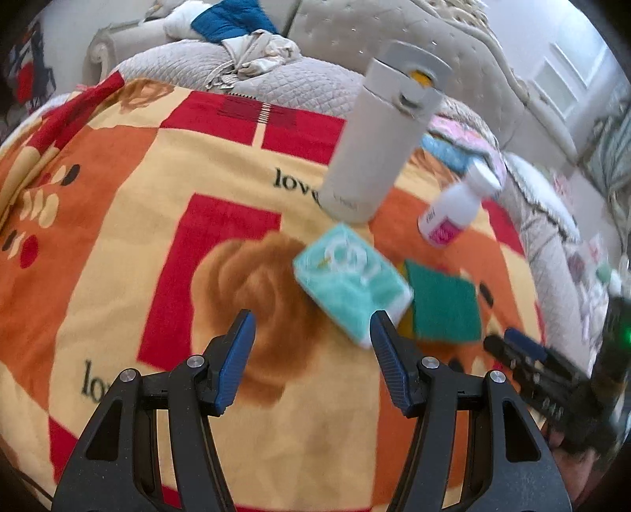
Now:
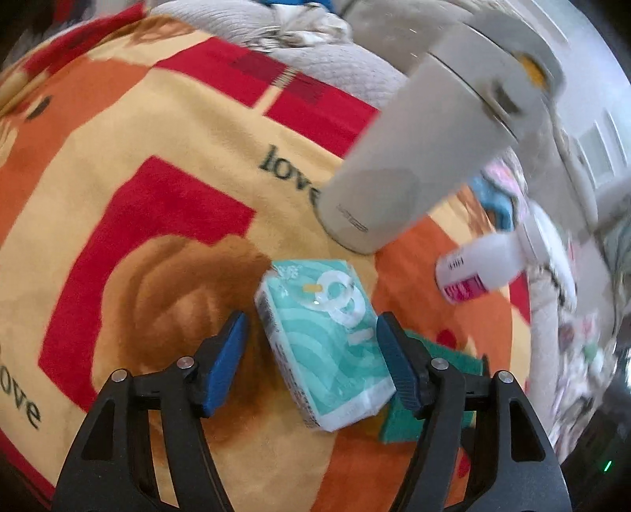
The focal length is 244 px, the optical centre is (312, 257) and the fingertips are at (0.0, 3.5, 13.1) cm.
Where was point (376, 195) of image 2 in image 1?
[354, 182]
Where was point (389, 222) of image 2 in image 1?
[370, 199]
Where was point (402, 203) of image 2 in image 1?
[373, 184]
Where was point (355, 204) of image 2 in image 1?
[344, 193]
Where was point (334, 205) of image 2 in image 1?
[330, 197]
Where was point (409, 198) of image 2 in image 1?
[374, 178]
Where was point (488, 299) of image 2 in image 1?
[468, 237]
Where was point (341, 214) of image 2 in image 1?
[336, 202]
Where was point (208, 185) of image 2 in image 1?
[243, 205]
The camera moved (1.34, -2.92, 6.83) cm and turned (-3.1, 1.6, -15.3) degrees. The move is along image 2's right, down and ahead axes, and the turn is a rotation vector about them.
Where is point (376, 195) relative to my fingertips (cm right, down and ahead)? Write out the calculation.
Match in image 1: (354, 182)
Lens distortion: too large to triangulate
Depth by eye ≈ 12.7 cm
Right of the camera ≈ 3.5 cm
Down from the camera ≈ -3.4 cm
Offset = (right, down, depth) − fingertips = (3.5, -3.4, 12.7) − (0.0, 3.5, 13.1) = (3.5, -6.9, -0.4) cm
Is that point where the fingertips would close? no
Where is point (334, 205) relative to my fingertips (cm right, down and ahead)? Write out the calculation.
Match in image 1: (330, 197)
Lens distortion: small
Corrected for the turn = (330, 197) rotated by (3.1, -1.6, 15.3) degrees = (341, 189)
Parallax in y = 189 − 205 = -16 px
Pixels from centre = 189 − 257 = -68 px
Depth = (focal length × move down − pixels from centre × move ahead) / parallax = (244 × (-2.92) − (-68) × 6.83) / (-16) = (-712.48 − (-464.44)) / (-16) = -248.04 / (-16) = 15.5 cm
Right of the camera = (x − centre x) × depth / focal length = (334 − 312) × 15.5 / 244 = 1.4 cm
Down from the camera = (y − centre y) × depth / focal length = (205 − 257) × 15.5 / 244 = -3.3 cm
Offset = (right, down, depth) − fingertips = (1.4, -3.3, 15.5) − (0.0, 3.5, 13.1) = (1.4, -6.8, 2.4) cm
Is that point where the fingertips would close? no
